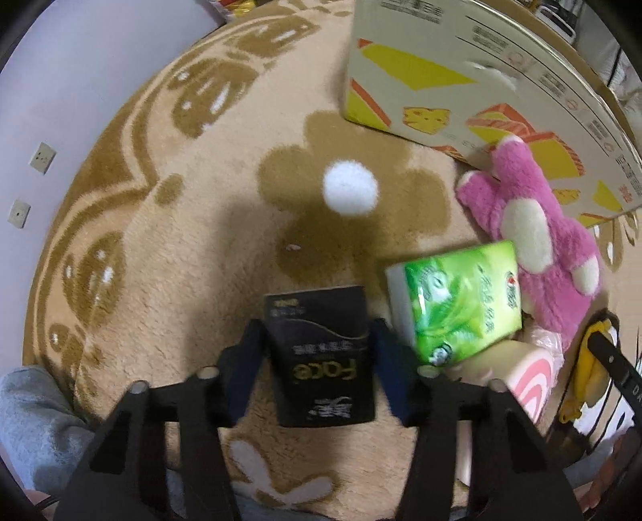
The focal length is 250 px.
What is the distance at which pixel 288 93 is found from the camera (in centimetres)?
15.4

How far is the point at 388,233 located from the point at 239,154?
0.342ft

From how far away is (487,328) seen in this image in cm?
9.6

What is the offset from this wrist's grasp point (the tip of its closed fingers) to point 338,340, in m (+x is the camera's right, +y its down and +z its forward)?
(0.009, -0.001, -0.028)

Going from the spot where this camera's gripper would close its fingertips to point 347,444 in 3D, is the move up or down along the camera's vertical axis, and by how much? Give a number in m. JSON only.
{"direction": "down", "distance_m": 0.070}

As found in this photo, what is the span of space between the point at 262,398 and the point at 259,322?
0.046 m

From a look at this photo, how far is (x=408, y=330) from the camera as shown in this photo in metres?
0.098

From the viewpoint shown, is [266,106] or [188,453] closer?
[188,453]

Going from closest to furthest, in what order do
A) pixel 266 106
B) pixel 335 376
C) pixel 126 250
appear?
pixel 335 376, pixel 126 250, pixel 266 106

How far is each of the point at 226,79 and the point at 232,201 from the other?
0.140 metres

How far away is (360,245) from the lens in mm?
132

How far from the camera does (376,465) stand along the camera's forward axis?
0.110m

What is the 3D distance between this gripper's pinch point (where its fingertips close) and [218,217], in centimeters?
8.3

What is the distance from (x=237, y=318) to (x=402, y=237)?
100mm

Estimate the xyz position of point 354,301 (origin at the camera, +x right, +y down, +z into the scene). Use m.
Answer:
(0.016, 0.018, 0.107)

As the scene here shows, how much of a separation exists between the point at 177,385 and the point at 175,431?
3.41 inches

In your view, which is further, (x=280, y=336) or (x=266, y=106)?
(x=266, y=106)

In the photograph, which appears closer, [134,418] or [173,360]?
[134,418]

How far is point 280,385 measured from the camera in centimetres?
10.1

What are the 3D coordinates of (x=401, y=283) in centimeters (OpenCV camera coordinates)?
(3.6, 0.9, 10.0)

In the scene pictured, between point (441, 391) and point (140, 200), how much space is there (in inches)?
8.50

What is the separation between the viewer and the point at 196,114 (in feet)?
0.539

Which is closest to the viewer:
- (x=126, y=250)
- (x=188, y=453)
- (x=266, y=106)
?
(x=188, y=453)

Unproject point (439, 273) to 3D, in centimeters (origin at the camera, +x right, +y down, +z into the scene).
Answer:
(5.1, 0.5, 9.5)

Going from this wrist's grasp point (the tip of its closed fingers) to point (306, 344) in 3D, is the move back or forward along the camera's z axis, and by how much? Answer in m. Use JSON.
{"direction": "back", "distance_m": 0.028}

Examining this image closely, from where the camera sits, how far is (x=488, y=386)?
0.063m

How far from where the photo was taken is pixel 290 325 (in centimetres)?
10.6
